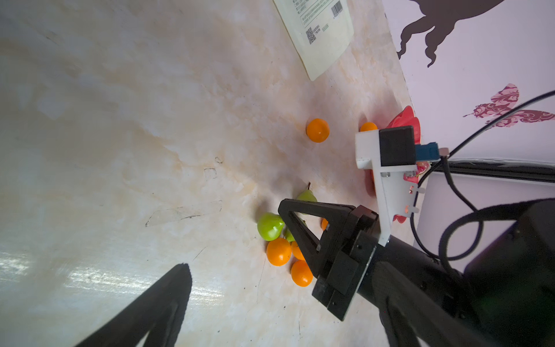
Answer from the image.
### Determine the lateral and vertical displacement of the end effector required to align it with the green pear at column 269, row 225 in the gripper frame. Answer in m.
Left 0.010 m and down 0.073 m.

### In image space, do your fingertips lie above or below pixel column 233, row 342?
Above.

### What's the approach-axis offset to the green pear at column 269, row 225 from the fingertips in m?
0.112 m.

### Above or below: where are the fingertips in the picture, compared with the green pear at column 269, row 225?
Below.

